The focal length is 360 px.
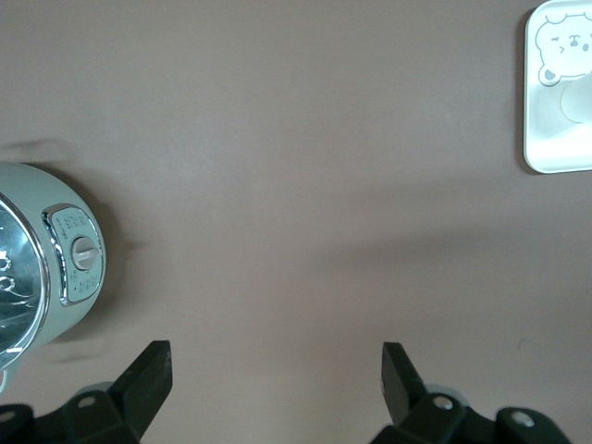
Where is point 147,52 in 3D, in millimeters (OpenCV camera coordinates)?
(-201, -230, 471)

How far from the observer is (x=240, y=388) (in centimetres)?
54.5

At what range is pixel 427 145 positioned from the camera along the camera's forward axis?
0.49 m

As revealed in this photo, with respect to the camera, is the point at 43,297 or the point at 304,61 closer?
the point at 43,297

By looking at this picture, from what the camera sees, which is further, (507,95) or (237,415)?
(237,415)

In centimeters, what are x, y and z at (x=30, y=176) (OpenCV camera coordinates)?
(-32.3, -6.0, 42.7)

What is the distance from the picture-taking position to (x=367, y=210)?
0.51m

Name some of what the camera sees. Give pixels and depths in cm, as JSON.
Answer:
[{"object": "cup", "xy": [578, 102], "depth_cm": 48.5}]

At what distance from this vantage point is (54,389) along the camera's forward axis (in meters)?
0.54

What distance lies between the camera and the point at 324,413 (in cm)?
55.2

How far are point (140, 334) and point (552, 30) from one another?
2.334 ft

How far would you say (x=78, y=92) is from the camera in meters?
0.48

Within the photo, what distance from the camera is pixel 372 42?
47.3cm

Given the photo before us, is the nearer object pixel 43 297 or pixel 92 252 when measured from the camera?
pixel 43 297

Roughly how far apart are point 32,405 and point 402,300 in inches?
23.03

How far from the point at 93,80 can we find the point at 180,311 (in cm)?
34.0

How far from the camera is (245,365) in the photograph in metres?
0.54

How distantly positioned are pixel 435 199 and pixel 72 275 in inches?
18.56
